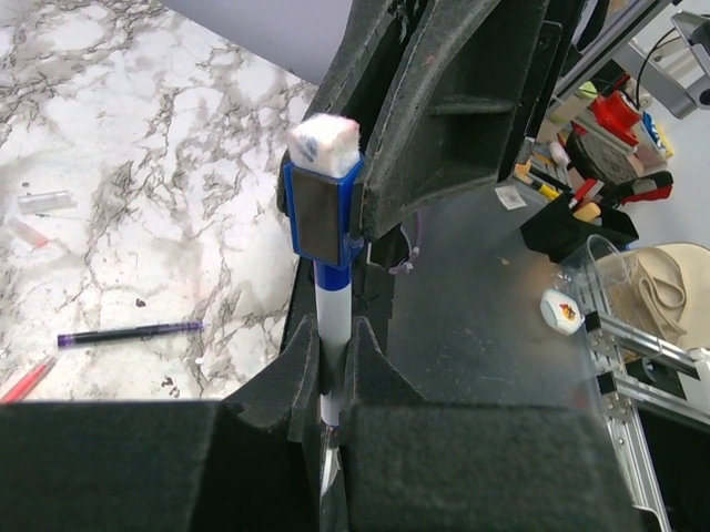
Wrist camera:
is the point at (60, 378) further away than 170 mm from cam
yes

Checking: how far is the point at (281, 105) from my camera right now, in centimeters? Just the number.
63.7

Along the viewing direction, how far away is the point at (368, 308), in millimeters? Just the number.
527

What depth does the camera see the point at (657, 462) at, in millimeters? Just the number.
660

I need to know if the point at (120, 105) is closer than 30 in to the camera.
yes

